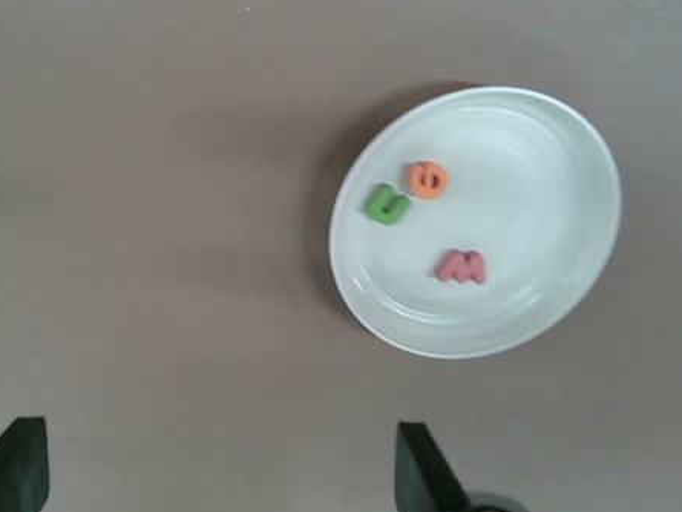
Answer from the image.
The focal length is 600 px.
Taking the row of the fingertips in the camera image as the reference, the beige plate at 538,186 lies above it.
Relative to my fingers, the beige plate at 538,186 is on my right.
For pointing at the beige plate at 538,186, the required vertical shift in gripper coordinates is up.
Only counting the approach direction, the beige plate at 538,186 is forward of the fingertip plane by 0.250 meters.
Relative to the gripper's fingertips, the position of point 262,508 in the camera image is lower.
